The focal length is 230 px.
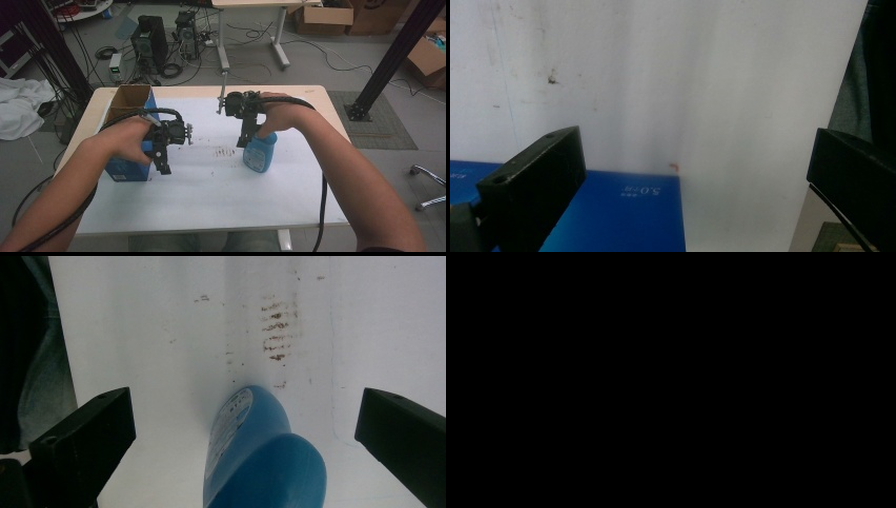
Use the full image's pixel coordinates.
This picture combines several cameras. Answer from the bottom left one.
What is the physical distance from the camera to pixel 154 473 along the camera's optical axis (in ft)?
0.934

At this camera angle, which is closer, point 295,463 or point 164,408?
point 295,463

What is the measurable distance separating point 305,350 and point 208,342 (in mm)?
109

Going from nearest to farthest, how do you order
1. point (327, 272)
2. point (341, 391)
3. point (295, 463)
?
1. point (295, 463)
2. point (327, 272)
3. point (341, 391)

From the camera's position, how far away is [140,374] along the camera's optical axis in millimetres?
263

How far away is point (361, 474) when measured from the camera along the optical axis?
0.926 feet

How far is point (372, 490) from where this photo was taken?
28.6 centimetres

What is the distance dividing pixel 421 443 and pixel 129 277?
273mm

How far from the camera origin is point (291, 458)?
11.5 centimetres

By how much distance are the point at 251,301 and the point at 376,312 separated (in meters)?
0.138

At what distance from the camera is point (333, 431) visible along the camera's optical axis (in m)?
0.273

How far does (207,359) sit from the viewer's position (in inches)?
10.23

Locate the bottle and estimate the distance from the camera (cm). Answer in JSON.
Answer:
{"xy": [263, 456], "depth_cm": 9.5}

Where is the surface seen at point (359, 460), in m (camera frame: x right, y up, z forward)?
(0.168, -0.097, 0.279)

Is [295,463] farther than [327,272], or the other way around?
[327,272]

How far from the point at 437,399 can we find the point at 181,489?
0.324 m

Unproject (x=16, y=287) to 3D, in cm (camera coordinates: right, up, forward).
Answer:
(-29.6, 13.5, 32.6)

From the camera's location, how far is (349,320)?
25.0cm
